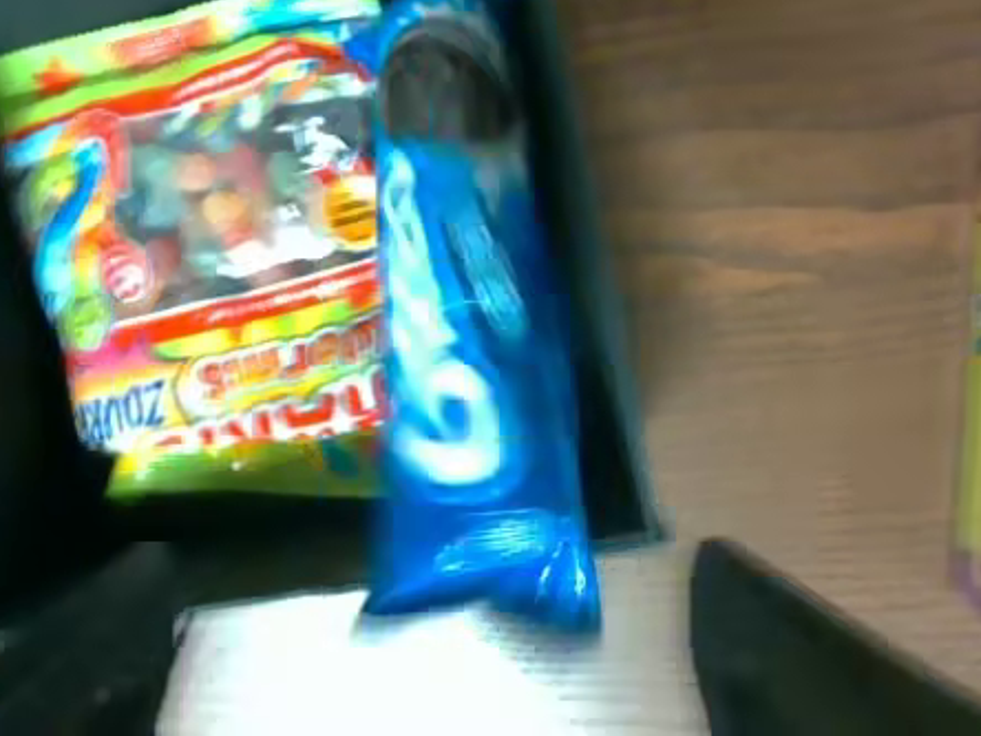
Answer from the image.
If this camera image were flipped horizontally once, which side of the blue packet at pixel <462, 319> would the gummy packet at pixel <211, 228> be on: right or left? right
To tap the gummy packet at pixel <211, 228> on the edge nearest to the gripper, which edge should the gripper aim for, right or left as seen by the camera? right
